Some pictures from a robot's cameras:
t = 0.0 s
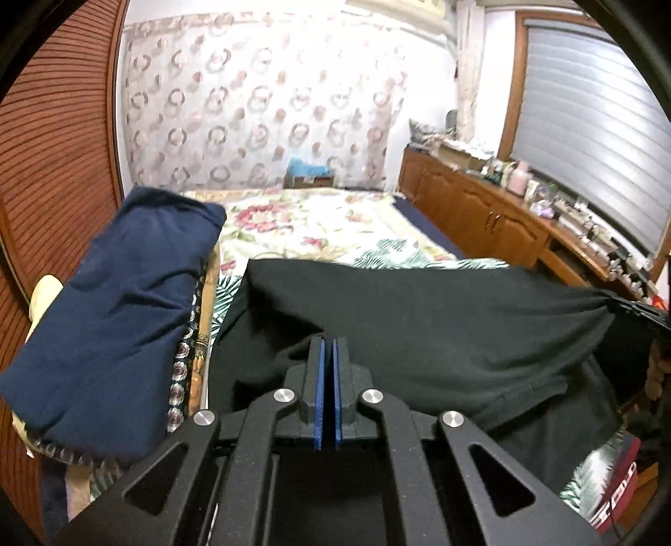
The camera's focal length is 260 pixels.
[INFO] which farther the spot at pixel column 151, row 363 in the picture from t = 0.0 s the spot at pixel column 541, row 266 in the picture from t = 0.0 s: The spot at pixel column 541, row 266 in the picture from t = 0.0 s
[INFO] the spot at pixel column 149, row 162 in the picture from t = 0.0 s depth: 147 centimetres
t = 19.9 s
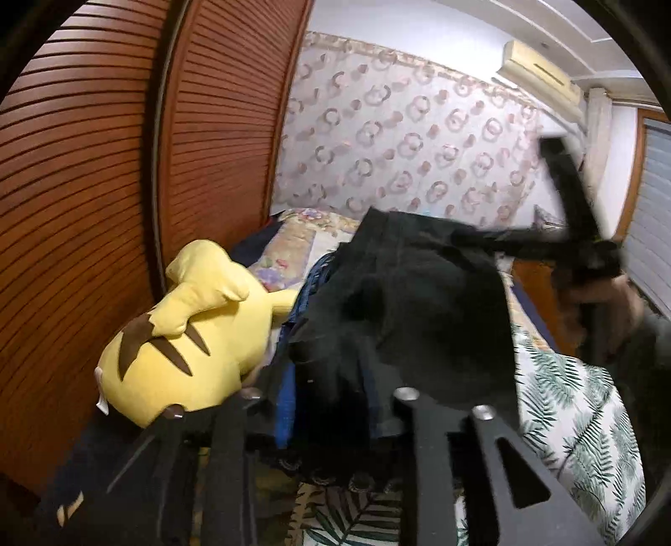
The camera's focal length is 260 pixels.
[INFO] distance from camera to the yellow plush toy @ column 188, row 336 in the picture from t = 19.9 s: 37 centimetres
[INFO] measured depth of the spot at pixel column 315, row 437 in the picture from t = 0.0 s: 6 centimetres
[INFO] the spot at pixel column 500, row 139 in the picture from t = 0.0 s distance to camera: 146 centimetres
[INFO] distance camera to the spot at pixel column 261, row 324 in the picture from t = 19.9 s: 51 centimetres
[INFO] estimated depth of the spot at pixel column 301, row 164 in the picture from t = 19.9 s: 191 centimetres
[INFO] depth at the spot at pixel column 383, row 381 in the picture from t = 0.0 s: 13 centimetres
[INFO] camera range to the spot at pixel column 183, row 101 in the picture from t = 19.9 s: 42 centimetres
